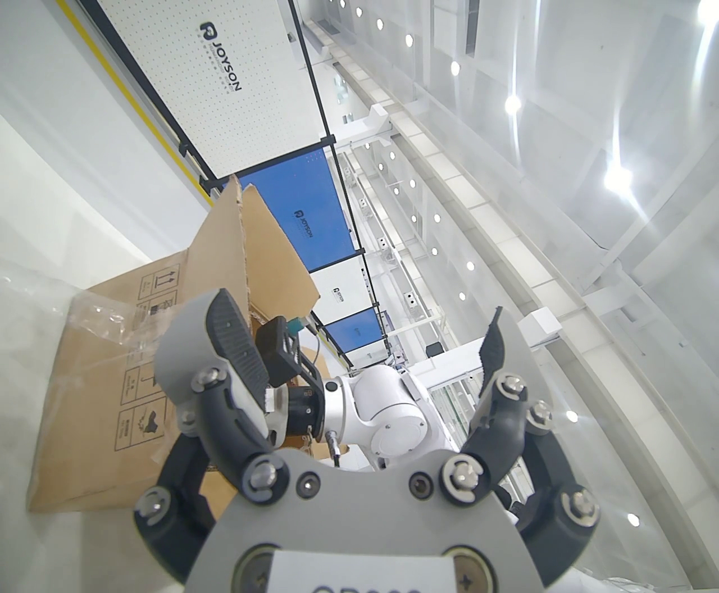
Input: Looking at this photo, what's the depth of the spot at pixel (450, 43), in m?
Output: 5.94
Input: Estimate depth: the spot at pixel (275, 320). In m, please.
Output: 0.27
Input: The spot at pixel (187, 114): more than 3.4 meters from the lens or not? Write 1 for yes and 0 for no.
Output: 0
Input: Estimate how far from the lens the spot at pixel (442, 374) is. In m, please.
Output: 6.20
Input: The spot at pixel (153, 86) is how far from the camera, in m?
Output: 1.60
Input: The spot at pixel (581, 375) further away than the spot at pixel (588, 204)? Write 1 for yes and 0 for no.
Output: 1
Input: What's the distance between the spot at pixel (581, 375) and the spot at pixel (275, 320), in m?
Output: 7.30
